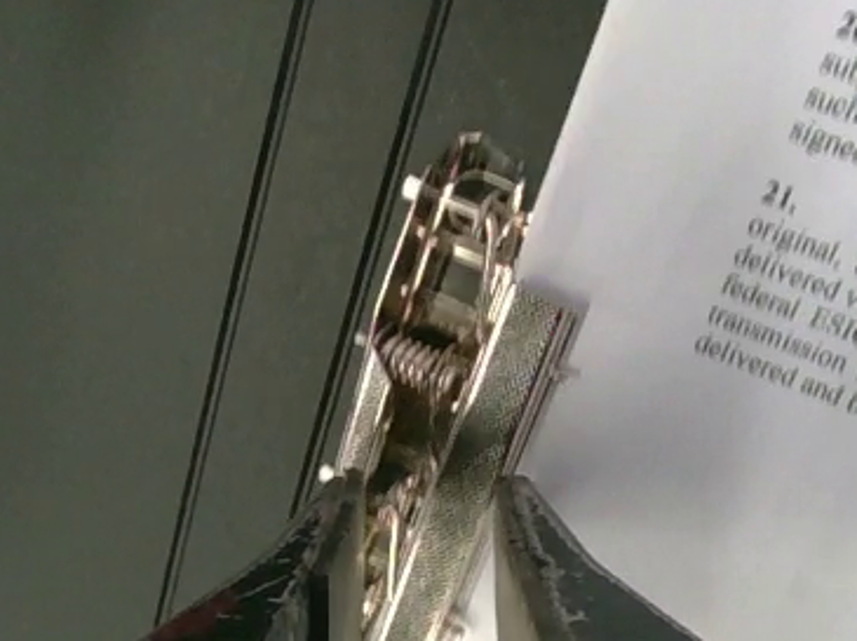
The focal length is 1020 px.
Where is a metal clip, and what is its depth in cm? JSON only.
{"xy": [466, 339], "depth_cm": 14.8}
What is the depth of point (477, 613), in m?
0.164
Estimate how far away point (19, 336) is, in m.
0.179
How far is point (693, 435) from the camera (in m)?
0.147
